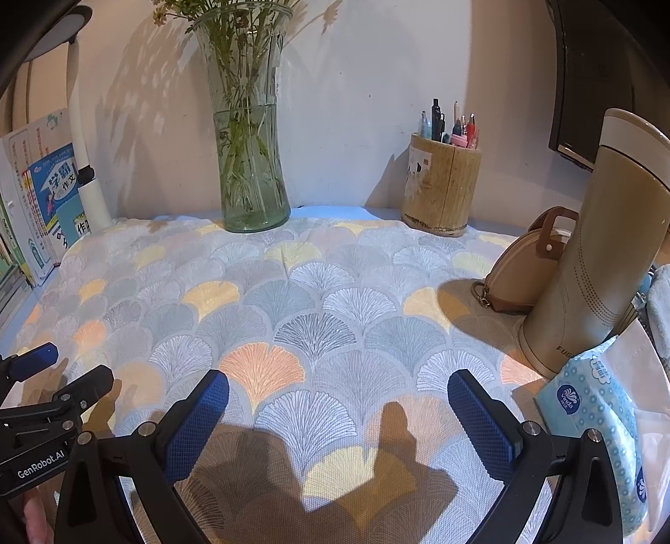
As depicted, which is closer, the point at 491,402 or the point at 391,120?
the point at 491,402

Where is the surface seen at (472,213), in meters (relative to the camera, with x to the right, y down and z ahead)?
(0.221, -0.099, 0.378)

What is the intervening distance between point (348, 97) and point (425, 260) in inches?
9.21

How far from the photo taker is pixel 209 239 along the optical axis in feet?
0.964

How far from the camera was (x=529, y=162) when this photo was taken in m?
0.310

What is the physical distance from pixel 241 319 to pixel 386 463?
5.62 inches

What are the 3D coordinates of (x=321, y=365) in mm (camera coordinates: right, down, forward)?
(-9, 59, 160)

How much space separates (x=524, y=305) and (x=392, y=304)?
0.394 feet

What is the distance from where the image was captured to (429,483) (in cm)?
9.6

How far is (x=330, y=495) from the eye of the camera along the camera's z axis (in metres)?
0.094

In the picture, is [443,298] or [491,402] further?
[443,298]

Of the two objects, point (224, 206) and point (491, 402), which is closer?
point (491, 402)

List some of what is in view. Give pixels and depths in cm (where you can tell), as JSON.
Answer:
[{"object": "beige flask", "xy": [589, 272]}, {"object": "pen holder", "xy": [442, 187], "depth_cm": 27.3}, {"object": "pale fluffy cloth", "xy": [663, 302]}, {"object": "tan pouch", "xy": [529, 272], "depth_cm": 16.9}, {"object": "blue tissue pack", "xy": [589, 421]}]

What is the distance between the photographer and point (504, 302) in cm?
18.9

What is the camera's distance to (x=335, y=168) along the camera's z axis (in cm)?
35.3

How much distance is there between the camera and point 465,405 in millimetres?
83

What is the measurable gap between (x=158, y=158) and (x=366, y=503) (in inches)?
19.59

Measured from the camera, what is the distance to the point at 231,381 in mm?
147
